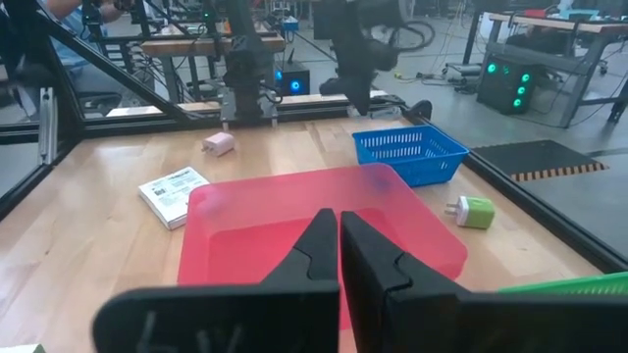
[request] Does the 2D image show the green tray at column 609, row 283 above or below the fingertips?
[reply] In the 2D image, the green tray at column 609, row 283 is below the fingertips.
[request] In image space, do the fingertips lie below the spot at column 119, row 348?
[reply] No.
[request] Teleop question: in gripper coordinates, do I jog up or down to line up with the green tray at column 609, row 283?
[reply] Move down.
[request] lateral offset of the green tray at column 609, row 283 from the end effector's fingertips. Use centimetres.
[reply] Around 25.1 cm right.
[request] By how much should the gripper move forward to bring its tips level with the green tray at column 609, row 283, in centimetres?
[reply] Approx. 13.4 cm.
